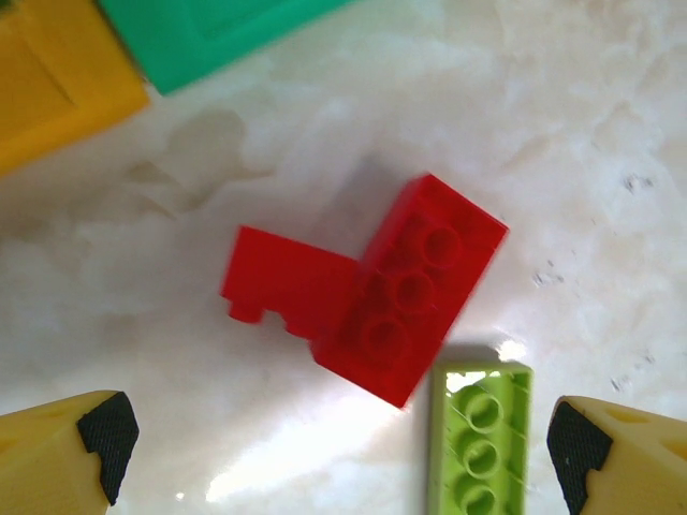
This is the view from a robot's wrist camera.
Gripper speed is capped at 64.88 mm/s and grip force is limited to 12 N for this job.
Q1. Please compare pixel (257, 309) and the light green lego seen at (480, 440) and say which is nearer to the camera.
A1. That's pixel (257, 309).

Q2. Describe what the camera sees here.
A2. Red toy building pieces sit near the middle in an angled shape, with a light green toy brick showing its hollow underside below them to the right. Parts of an orange-yellow object and a green object show at the top left, on a pale, marbled surface. Two yellow gripper fingers with black pads reach in from the lower left and lower right.

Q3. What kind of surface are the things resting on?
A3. They are resting on a pale, shiny surface with a marbled pattern.

Q4. depth check: the red L-shaped lego seen at (365, 290) beyond pixel (538, 238)? True or false?
A4. false

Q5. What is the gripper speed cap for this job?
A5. The gripper speed is capped at 64.88 mm/s.

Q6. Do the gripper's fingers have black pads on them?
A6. Yes, both fingers have black pads.

